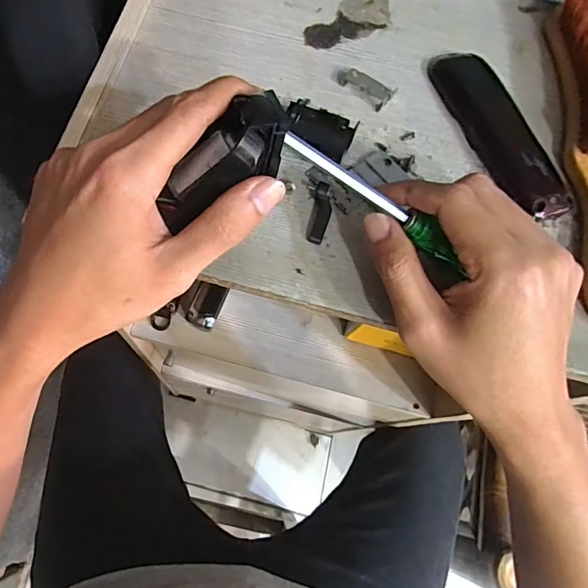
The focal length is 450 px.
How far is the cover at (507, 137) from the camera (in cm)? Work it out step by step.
Opposite edges: (447, 54), (553, 218)
Actual span ≈ 13.7 cm
Span in the image = √((553 - 447)² + (218 - 54)²) = 195 px
Depth = focal length × actual span / span in the image = 450 × 13.7 / 195 = 31.6 cm
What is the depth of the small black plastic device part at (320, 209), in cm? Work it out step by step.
Opposite edges: (326, 183), (314, 244)
Actual span ≈ 4.2 cm
Span in the image = √((326 - 314)² + (244 - 183)²) = 62 px
Depth = focal length × actual span / span in the image = 450 × 4.2 / 62 = 30.5 cm
